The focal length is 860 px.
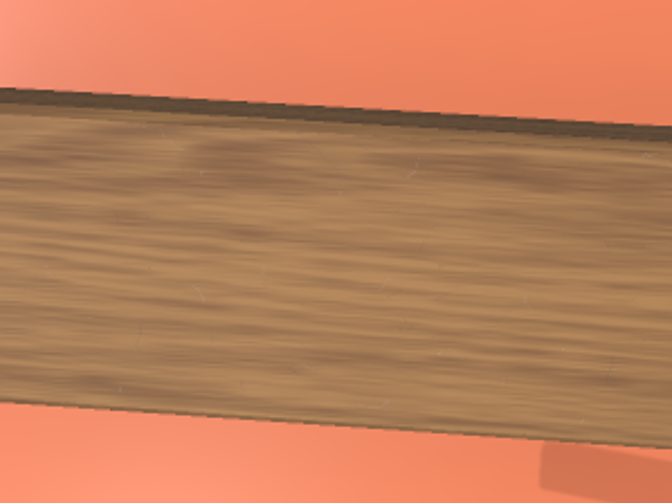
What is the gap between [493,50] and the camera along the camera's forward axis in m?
0.14

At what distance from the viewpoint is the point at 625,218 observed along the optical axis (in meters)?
0.12

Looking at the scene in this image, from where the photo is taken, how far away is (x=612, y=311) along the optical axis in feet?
0.41

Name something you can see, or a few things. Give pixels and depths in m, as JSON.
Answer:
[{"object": "block", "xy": [367, 266], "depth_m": 0.128}]

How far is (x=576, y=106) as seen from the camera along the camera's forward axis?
5.66 inches

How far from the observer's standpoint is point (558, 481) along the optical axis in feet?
0.53

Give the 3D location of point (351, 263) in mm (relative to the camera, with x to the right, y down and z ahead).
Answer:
(3, 2, 128)

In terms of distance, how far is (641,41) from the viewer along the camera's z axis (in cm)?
14.0

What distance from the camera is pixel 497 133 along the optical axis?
0.398ft

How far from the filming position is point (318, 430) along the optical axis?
16.6 cm

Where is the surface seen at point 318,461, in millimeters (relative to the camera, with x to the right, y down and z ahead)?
(-3, 41, 168)
